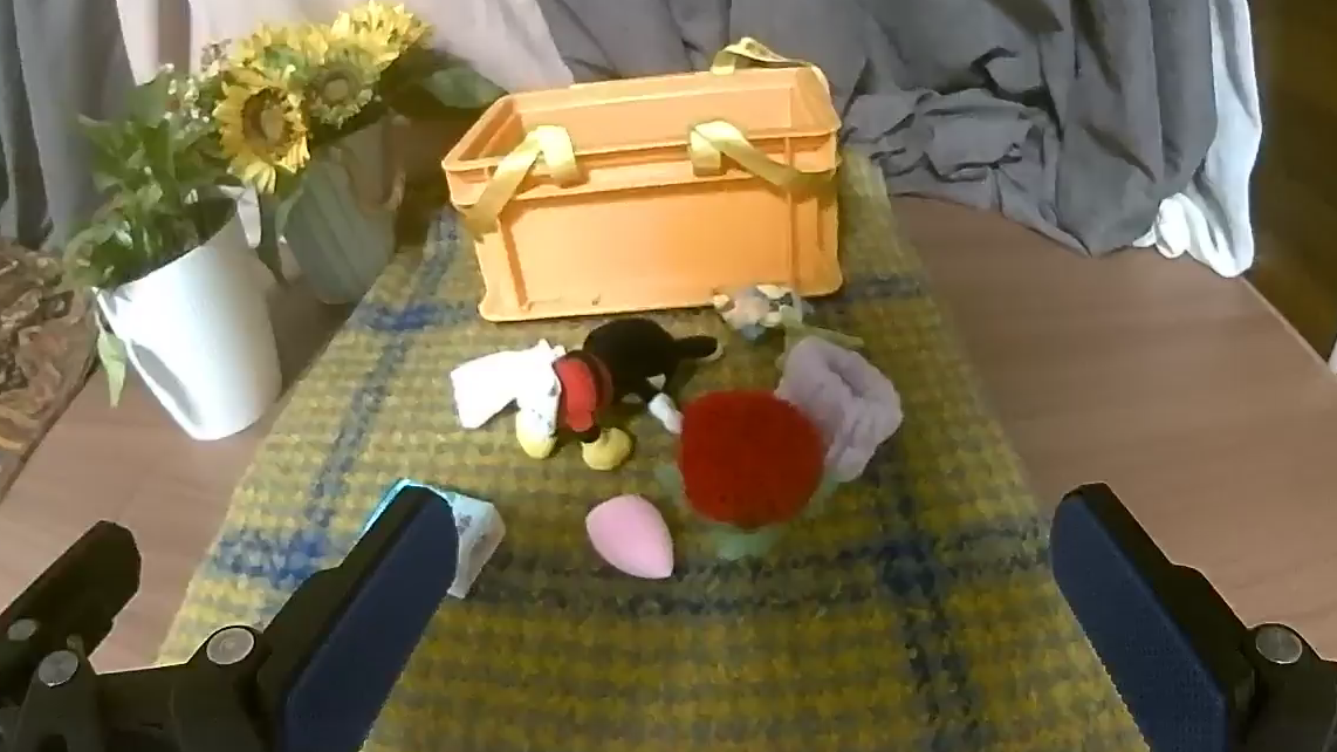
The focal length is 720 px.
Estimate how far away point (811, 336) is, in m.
0.469
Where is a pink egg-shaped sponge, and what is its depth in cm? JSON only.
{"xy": [633, 535], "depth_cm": 34.1}
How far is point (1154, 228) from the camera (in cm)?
59.7
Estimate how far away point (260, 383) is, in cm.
47.3
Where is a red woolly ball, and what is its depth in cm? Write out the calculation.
Location: (751, 453)
Edges: (677, 459), (823, 459)
Span in pixels = 823 - 677 = 146 px
Real span ≈ 7.6 cm
Depth = focal length · real span / span in pixels = 720 · 7.6 / 146 = 37.5 cm
